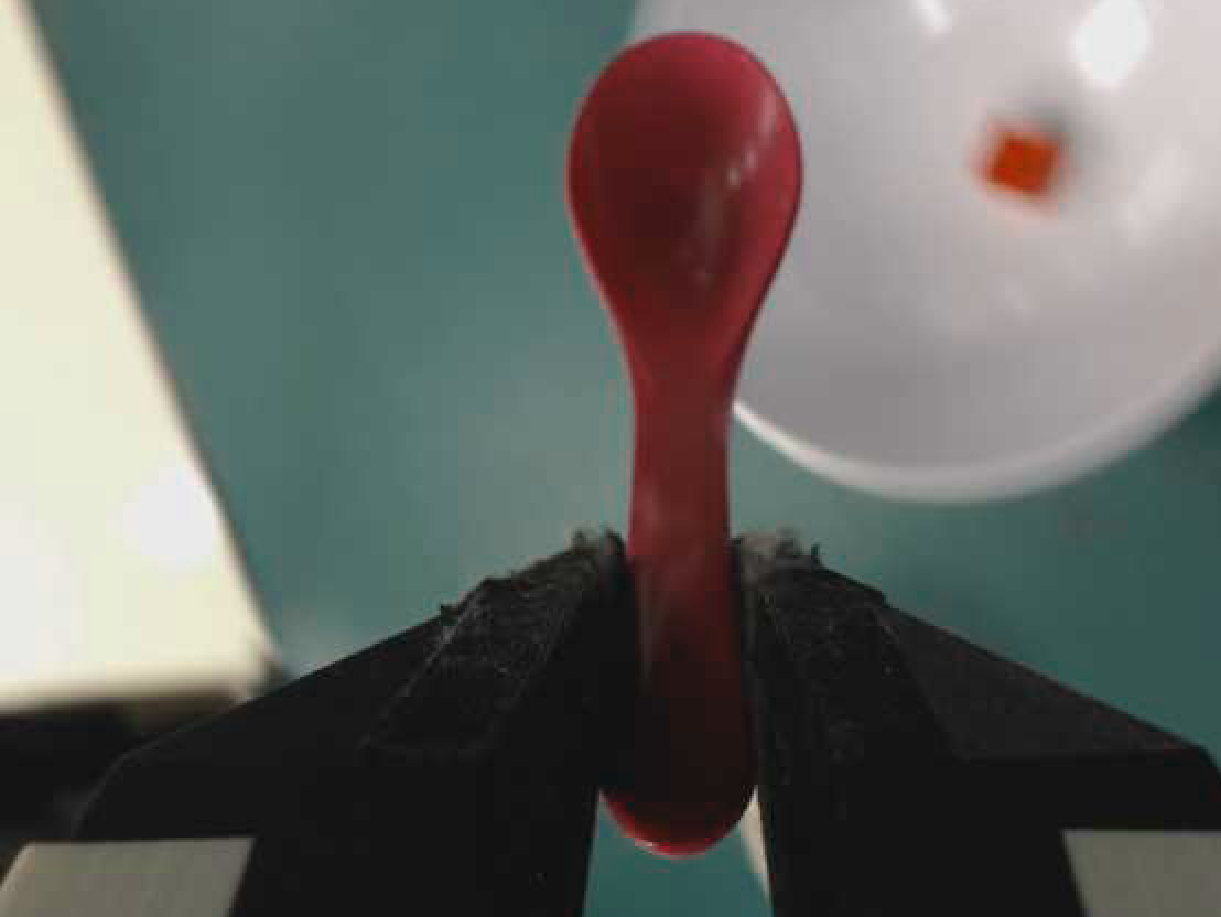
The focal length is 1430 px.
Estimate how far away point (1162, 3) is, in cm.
29.2
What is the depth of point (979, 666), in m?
0.105
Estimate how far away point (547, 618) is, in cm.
12.1
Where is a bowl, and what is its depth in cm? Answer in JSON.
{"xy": [1100, 333], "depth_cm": 28.9}
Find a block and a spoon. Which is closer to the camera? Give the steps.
Block: at (1023, 159), depth: about 30.5 cm
Spoon: at (679, 241), depth: about 16.8 cm
Depths: 16.8 < 30.5
Closer: spoon
